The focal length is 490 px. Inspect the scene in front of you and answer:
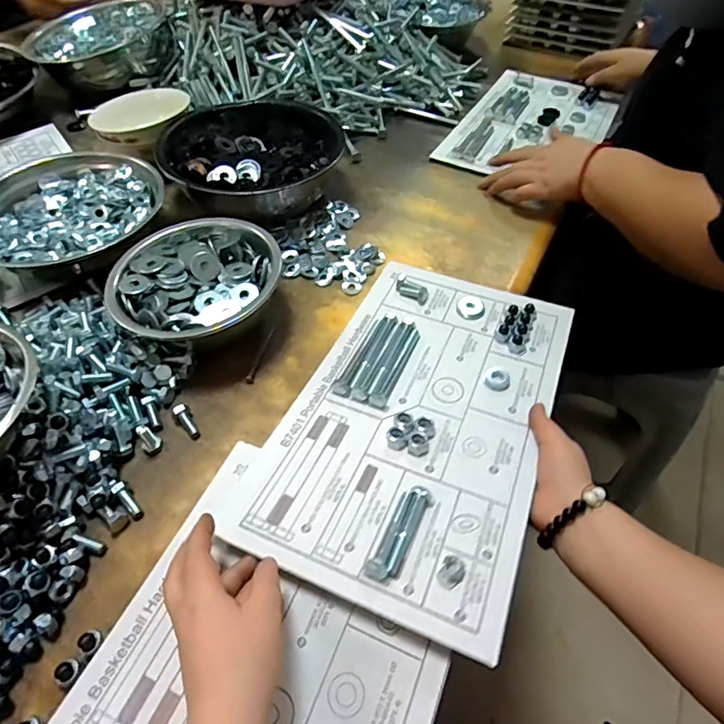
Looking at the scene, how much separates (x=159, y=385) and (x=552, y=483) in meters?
0.370

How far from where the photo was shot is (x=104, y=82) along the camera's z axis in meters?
0.851

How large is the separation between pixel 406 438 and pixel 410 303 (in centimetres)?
18.6

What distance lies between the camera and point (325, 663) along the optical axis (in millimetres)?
335

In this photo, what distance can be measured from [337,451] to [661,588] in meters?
0.258

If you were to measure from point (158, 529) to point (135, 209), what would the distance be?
405mm

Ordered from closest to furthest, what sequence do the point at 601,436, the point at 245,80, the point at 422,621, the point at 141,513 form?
the point at 422,621 → the point at 141,513 → the point at 245,80 → the point at 601,436

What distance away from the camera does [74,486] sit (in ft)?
1.333

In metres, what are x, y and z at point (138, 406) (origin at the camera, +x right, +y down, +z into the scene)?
(-0.210, 0.042, 0.459)

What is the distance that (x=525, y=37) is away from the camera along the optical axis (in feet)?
3.494

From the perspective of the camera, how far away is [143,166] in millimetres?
624

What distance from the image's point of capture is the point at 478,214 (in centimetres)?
67.9

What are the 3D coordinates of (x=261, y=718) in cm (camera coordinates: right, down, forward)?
(-5.3, 19.0, 26.0)

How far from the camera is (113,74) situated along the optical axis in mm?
846

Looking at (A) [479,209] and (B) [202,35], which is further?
(B) [202,35]

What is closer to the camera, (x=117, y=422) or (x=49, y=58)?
(x=117, y=422)

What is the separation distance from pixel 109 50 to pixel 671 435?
48.14 inches

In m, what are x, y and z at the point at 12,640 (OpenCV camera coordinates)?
(-0.242, 0.193, 0.338)

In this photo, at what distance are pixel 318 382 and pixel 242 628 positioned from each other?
24.5cm

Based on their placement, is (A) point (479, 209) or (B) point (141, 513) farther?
(A) point (479, 209)

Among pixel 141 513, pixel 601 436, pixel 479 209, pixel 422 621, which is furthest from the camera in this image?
pixel 601 436

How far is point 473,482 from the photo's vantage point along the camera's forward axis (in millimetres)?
409

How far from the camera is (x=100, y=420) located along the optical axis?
43.7cm
